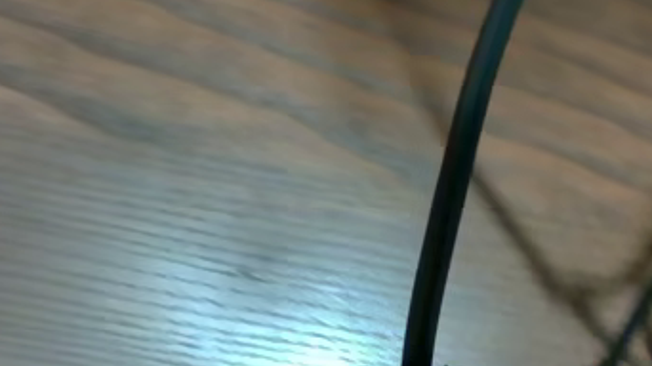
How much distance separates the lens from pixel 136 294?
188 millimetres

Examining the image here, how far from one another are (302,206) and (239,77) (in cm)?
4.0

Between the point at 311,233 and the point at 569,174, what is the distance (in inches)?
3.06

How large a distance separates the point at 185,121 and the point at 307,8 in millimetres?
45

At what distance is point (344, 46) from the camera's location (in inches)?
6.72

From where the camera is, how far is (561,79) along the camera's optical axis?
0.558ft

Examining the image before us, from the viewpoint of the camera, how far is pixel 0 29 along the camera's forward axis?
0.173 metres

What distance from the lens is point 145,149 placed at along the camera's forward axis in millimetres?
179

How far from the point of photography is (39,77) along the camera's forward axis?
0.175m

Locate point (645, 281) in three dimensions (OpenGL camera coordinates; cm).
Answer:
(10.0, -3.1, -18.2)

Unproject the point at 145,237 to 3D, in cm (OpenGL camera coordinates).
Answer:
(-5.0, -1.5, -18.4)

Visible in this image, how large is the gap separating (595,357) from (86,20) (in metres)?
0.179

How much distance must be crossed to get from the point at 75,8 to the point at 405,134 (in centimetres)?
9.3

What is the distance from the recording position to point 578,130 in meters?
0.173

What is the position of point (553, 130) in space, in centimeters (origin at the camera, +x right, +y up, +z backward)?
(6.6, 1.5, -17.3)

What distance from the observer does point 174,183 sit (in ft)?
0.592

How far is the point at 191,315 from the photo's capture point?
0.189 meters

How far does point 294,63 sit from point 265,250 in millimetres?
54
